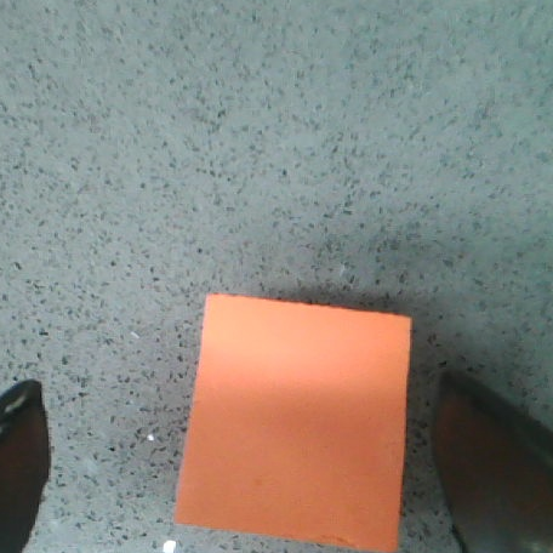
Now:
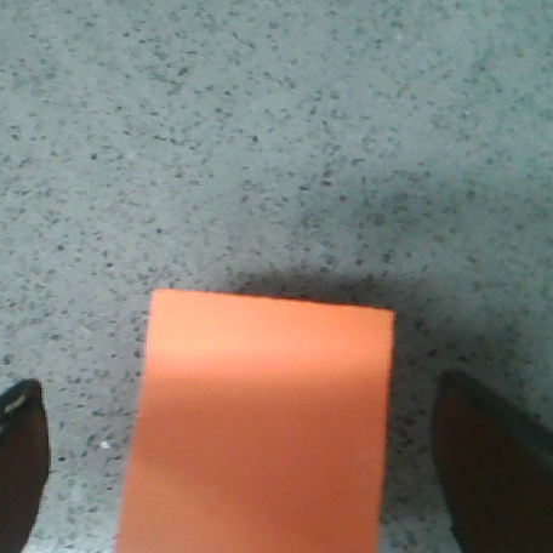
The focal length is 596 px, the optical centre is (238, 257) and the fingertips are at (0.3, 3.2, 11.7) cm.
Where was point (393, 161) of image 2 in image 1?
[406, 195]
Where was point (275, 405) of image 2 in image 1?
[310, 397]
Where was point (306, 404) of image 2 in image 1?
[337, 396]
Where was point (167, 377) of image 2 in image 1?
[219, 369]
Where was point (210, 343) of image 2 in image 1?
[255, 341]
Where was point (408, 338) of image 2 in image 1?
[422, 350]
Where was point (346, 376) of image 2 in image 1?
[371, 373]
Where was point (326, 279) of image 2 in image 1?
[348, 296]
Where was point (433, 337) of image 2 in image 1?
[444, 350]
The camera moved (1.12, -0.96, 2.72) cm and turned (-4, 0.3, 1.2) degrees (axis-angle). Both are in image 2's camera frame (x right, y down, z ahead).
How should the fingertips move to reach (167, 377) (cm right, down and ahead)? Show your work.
Match in image 1: (219, 369)
Lens distortion: small
Without the rotation = (219, 369) rotated by (4, -0.3, -1.2) degrees = (218, 327)
Parallax in x = 218 - 167 = 51 px
Pixels from centre = 218 - 238 = -20 px
Depth = (focal length × move right - pixels from centre × move ahead) / parallax = (596 × 1.12 - (-20) × 2.72) / 51 = (667.52 - (-54.4)) / 51 = 721.92 / 51 = 14.2 cm
Right of the camera = (x - centre x) × depth / focal length = (167 - 238) × 14.2 / 596 = -1.7 cm
Down from the camera = (y - centre y) × depth / focal length = (377 - 257) × 14.2 / 596 = 2.9 cm
Offset = (right, down, depth) - fingertips = (-1.7, 2.9, 14.2) - (0.3, 3.2, 11.7) = (-2.0, -0.3, 2.5) cm
Would closing now pinch that exact spot? no
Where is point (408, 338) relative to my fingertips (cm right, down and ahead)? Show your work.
Match in image 1: (422, 350)
Lens distortion: small
Without the rotation = (422, 350) rotated by (4, -0.3, -1.2) degrees = (419, 304)
Parallax in y = 304 - 338 = -34 px
Pixels from centre = 304 - 257 = 47 px
Depth = (focal length × move down - pixels from centre × move ahead) / parallax = (596 × (-0.96) - 47 × 2.72) / (-34) = (-572.16 - 127.84) / (-34) = -700 / (-34) = 20.6 cm
Right of the camera = (x - centre x) × depth / focal length = (408 - 238) × 20.6 / 596 = 5.9 cm
Down from the camera = (y - centre y) × depth / focal length = (338 - 257) × 20.6 / 596 = 2.8 cm
Offset = (right, down, depth) - fingertips = (5.9, 2.8, 20.6) - (0.3, 3.2, 11.7) = (5.6, -0.4, 8.9) cm
Would closing now pinch that exact spot? no
